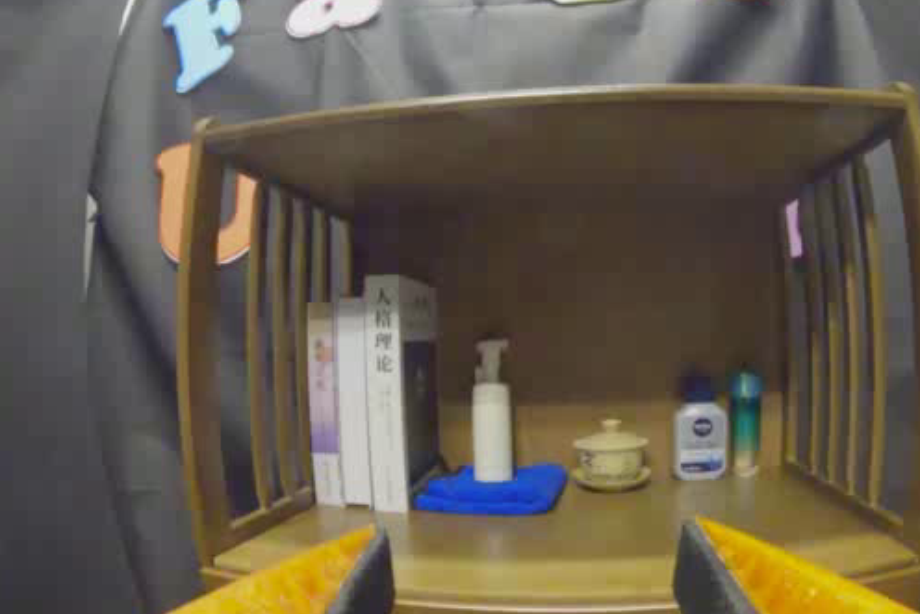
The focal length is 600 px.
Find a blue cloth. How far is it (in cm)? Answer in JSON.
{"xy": [455, 494], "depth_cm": 56.5}
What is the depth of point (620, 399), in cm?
69.9
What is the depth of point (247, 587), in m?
0.104
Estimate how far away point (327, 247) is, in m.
0.649
